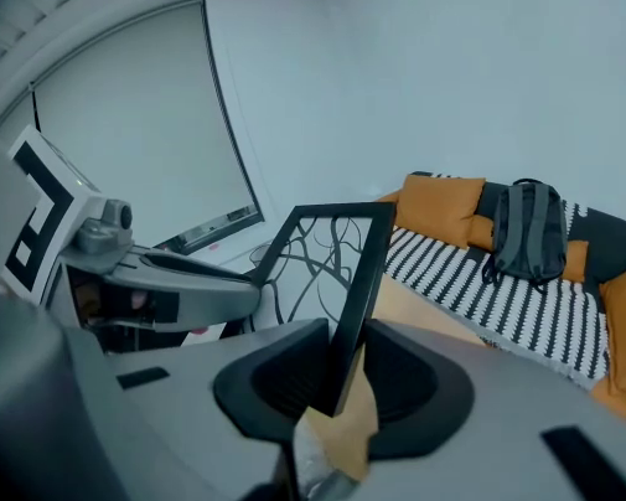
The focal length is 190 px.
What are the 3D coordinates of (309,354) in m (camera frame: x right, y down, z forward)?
(-0.003, 0.056, 0.095)

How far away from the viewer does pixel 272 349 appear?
0.077 m

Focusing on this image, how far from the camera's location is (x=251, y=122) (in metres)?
1.259

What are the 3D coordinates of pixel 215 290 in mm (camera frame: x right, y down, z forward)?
(-61, 26, 112)

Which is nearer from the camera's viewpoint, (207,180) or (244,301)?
(244,301)

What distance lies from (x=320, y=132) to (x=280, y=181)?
567 mm

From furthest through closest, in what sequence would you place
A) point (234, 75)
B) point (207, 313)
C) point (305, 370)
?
point (234, 75) → point (207, 313) → point (305, 370)

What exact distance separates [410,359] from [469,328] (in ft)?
2.352

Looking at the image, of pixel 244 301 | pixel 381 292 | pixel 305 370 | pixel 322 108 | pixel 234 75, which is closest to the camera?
pixel 305 370

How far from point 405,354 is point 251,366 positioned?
0.062 meters

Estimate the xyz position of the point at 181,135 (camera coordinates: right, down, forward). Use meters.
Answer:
(-1.106, -0.883, 1.221)

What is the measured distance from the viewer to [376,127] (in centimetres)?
125.6

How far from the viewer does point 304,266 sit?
14.3cm

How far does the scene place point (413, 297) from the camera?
1.960ft

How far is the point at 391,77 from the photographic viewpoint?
89.1 centimetres

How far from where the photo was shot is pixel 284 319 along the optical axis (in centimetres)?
12.9

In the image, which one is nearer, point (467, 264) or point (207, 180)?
point (467, 264)

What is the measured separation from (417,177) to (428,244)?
472 millimetres

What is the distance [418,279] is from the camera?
0.742 meters

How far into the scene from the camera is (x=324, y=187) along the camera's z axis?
66.53 inches

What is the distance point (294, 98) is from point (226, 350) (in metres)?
1.753

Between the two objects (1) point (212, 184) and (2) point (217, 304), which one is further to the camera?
(1) point (212, 184)
